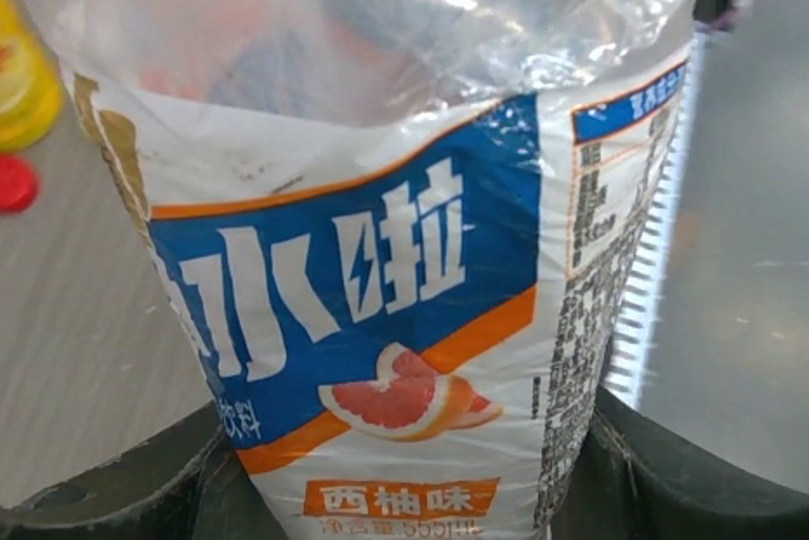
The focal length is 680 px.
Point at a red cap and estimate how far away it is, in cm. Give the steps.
Location: (4, 181)
Opposite edges: (4, 155), (4, 212)
Size in pixels = 212 − 155 = 57 px
Real size ≈ 3.2 cm
Depth = focal length × real size / size in pixels = 680 × 3.2 / 57 = 38.2 cm
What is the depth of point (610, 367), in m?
0.44
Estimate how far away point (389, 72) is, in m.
0.05
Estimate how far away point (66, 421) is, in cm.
35.9
